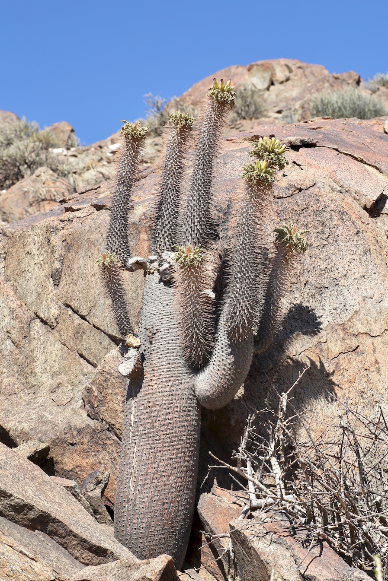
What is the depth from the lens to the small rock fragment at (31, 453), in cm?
432.4
